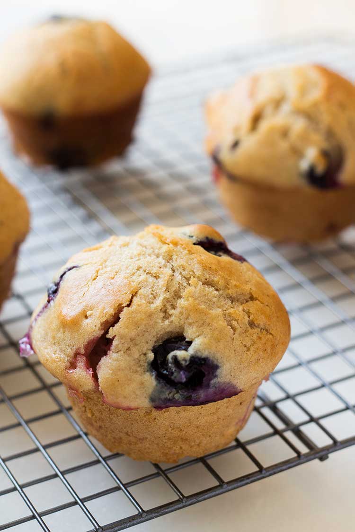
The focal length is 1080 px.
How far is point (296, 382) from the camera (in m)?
0.377
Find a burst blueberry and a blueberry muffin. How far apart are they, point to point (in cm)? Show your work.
Burst blueberry: at (185, 377), depth ≈ 30.7 cm
Blueberry muffin: at (161, 340), depth ≈ 31.3 cm
Gap across the image ≈ 1.2 cm
Depth gap = 31.3 - 30.7 = 0.6 cm
Straight-line distance = √(gap across the image² + depth gap²) = √(1.2² + 0.6²) = 1.3 cm
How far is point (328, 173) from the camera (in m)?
0.425
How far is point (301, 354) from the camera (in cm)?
39.3
